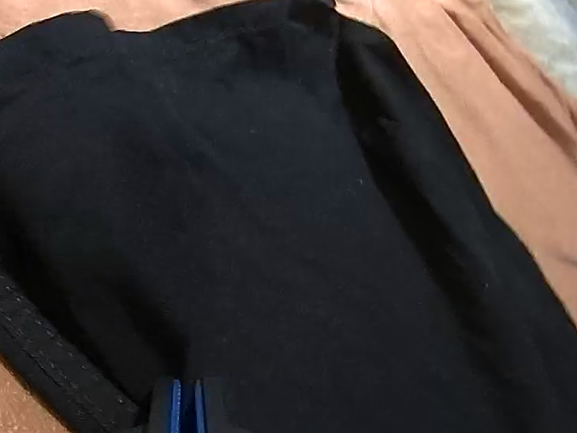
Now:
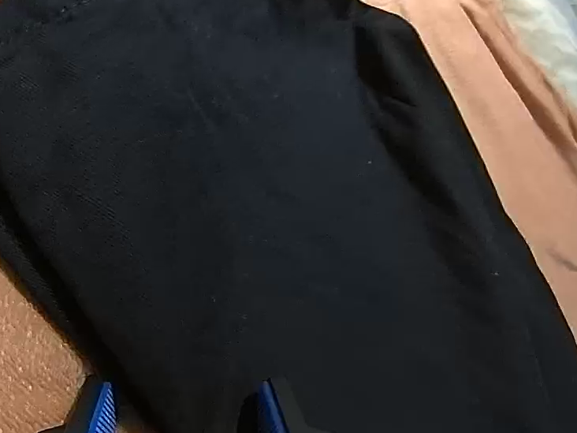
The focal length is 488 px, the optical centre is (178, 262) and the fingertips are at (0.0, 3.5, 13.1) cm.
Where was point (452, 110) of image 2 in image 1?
[437, 120]
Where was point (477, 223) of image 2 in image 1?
[468, 233]
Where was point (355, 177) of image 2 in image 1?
[340, 199]
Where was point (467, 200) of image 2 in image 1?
[456, 211]
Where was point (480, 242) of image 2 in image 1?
[472, 252]
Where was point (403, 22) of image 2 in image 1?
[382, 35]
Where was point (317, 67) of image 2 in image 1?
[296, 95]
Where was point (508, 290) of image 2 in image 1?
[506, 297]
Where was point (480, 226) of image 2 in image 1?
[472, 236]
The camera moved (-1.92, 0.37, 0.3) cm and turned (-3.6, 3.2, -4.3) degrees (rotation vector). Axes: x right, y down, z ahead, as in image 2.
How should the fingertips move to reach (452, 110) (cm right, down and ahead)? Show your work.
Same point in image 1: (437, 120)
Lens distortion: too large to triangulate
Depth ≈ 21.5 cm
Right of the camera ≈ 14.2 cm
Down from the camera ≈ -7.9 cm
From the fingertips = (right, down, depth) - fingertips = (14.2, -7.9, 21.5) - (0.0, 3.5, 13.1) = (14.2, -11.4, 8.4) cm
Would the fingertips close on that exact spot? no
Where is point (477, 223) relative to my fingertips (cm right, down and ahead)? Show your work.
Same point in image 1: (468, 233)
Lens distortion: too large to triangulate
Depth ≈ 18.9 cm
Right of the camera ≈ 13.4 cm
Down from the camera ≈ -1.8 cm
From the fingertips = (right, down, depth) - fingertips = (13.4, -1.8, 18.9) - (0.0, 3.5, 13.1) = (13.4, -5.3, 5.8) cm
Would the fingertips close on that exact spot? no
